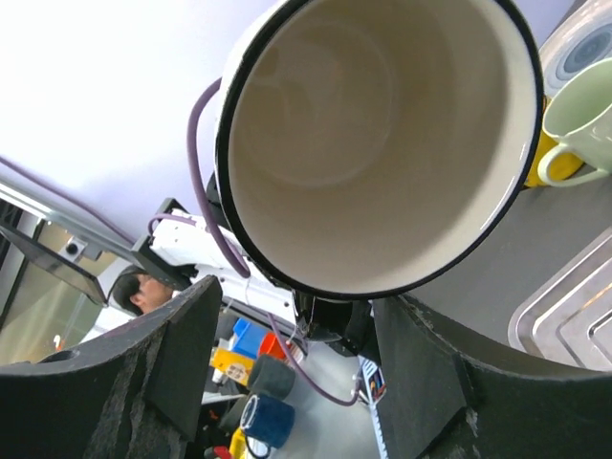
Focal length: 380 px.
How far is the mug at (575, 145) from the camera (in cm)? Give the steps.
Actual size ≈ 11.4 cm
Endpoints: (575, 76), (575, 185)
Size in the image = 185 − 76 = 109 px
Distance from the camera = focal length × actual size / size in the image = 380 × 11.4 / 109 = 39.7 cm
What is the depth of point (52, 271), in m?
0.820
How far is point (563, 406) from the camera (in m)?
0.046
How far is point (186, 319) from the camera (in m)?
0.102
